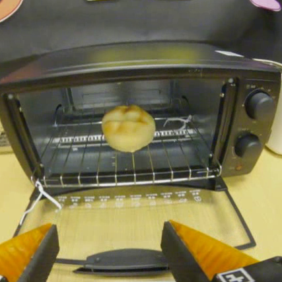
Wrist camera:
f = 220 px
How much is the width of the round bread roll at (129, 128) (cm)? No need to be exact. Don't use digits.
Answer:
six centimetres
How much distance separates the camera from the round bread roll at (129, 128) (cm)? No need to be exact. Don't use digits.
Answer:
twenty-five centimetres
